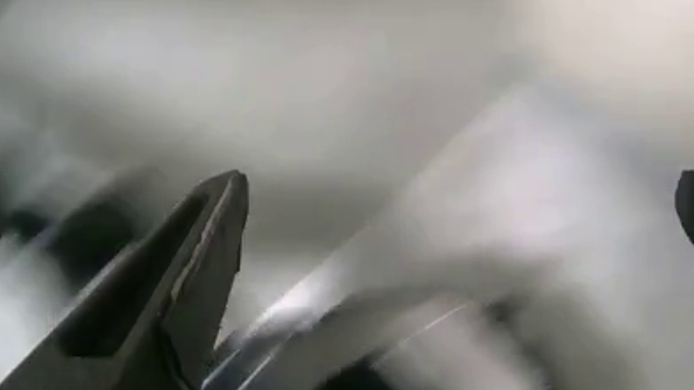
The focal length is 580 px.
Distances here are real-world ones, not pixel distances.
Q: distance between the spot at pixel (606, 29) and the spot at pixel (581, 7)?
3.5 cm.
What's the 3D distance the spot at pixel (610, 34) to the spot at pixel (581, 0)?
4.7 cm.
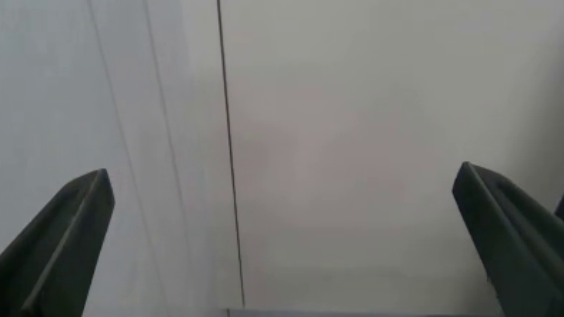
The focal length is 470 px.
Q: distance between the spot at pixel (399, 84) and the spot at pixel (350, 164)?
10.9 cm.
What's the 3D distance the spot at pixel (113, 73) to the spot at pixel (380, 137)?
32.7 cm.
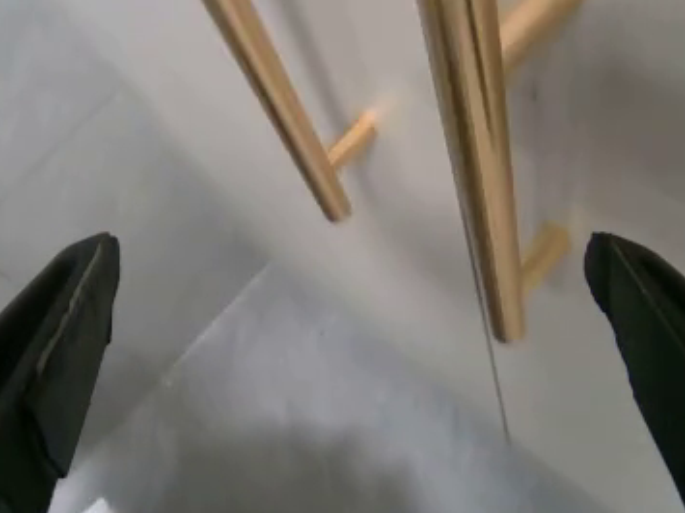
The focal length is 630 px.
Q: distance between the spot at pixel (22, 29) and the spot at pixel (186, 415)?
58.7 cm.
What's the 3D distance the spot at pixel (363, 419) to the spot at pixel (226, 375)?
22.1 cm.
